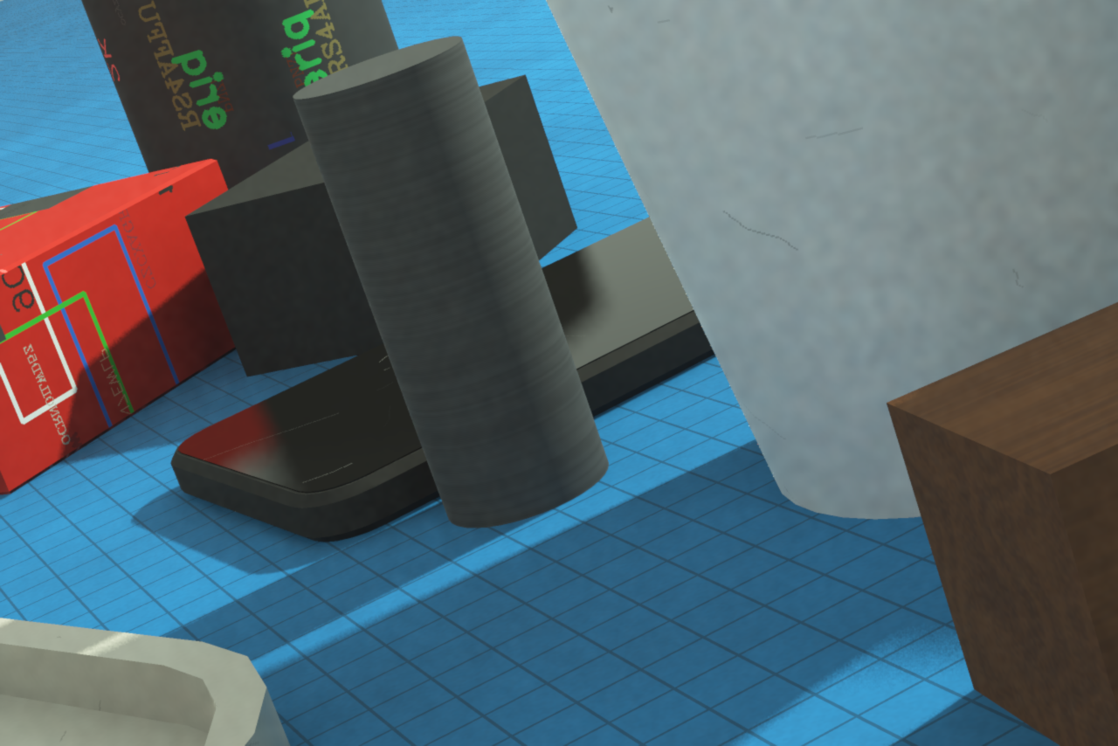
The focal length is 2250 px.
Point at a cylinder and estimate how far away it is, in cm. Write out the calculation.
Position in the image: (454, 282)
Edges: (373, 57), (536, 514)
Size in the image = √((536 − 373)² + (514 − 57)²) = 485 px
True size ≈ 6.8 cm
Distance from the camera = focal length × true size ÷ size in the image = 2250 × 6.8 ÷ 485 = 31.5 cm
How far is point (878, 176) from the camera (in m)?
0.252
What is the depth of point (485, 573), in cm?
30.3
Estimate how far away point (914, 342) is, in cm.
26.1
